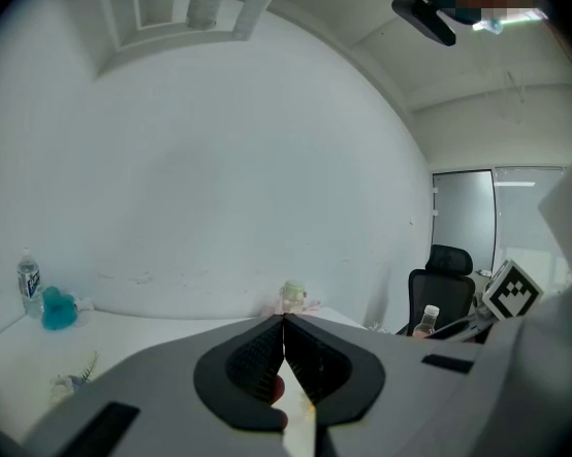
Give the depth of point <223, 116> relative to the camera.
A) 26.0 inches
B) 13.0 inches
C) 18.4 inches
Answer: C) 18.4 inches
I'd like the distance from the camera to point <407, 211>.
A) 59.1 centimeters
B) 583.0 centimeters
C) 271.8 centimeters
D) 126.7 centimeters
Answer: D) 126.7 centimeters
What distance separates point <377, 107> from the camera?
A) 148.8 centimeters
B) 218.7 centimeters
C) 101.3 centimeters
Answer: C) 101.3 centimeters
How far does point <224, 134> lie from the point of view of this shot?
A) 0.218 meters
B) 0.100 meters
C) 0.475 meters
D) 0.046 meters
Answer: C) 0.475 meters
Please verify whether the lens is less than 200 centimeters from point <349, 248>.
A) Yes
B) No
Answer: A) Yes
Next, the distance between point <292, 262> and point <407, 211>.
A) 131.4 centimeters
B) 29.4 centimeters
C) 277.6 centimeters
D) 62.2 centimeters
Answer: A) 131.4 centimeters
